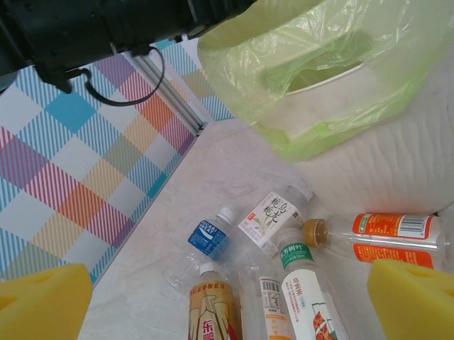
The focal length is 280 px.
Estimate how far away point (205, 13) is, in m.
0.192
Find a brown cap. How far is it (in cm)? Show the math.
Location: (314, 228)
Edges: (315, 219), (315, 246)
Size in the image = 246 - 219 = 27 px
Actual size ~ 3.7 cm
Depth = focal length * actual size / size in the image = 280 * 3.7 / 27 = 38.4 cm
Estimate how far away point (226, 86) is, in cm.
23.9
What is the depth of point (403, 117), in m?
0.235
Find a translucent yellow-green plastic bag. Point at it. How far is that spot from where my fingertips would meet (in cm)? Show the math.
Where the fingertips would meet: at (228, 275), depth ~ 9.3 cm
Translucent yellow-green plastic bag: at (313, 72), depth ~ 21.1 cm
Ahead = object depth - fingertip depth = 21.1 - 9.3 = 11.8 cm
Right of the fingertips ~ 6.7 cm
Down from the fingertips ~ -11.0 cm
Straight-line distance = sqrt(ahead**2 + right**2 + down**2) = sqrt(11.8**2 + 6.7**2 + (-11.0)**2) = 17.5 cm
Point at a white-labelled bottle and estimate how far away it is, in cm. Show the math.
Location: (306, 287)
Edges: (283, 293), (328, 280)
Size in the image = sqrt((328 - 283)**2 + (293 - 280)**2) = 47 px
Actual size ~ 5.3 cm
Depth = focal length * actual size / size in the image = 280 * 5.3 / 47 = 31.6 cm
